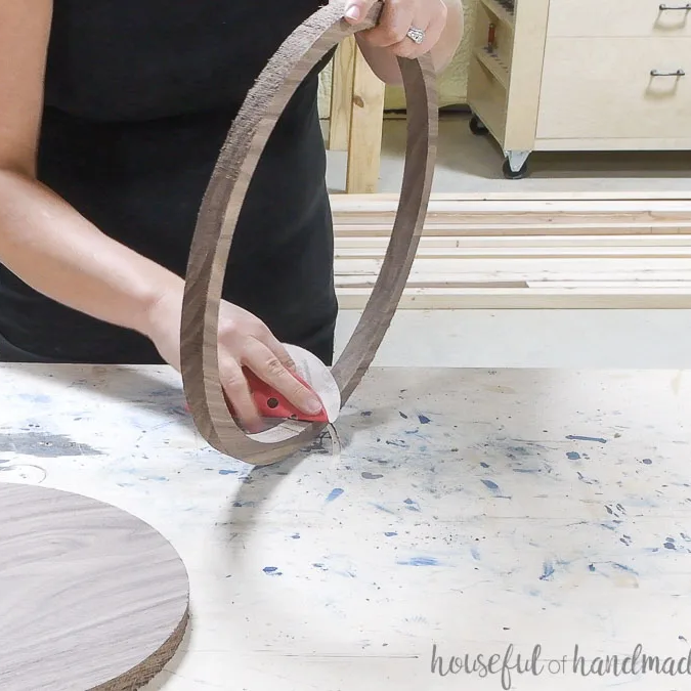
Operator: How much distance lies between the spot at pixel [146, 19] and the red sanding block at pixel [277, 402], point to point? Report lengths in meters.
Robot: about 0.38 m
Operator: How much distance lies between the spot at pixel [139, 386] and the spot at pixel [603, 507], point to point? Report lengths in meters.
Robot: about 0.44 m
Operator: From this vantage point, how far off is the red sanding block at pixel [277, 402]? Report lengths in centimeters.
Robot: about 145 cm
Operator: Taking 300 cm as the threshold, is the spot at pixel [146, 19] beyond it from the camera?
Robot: no
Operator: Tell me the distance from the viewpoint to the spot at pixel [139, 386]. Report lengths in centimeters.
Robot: about 161 cm
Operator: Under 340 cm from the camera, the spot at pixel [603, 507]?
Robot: yes
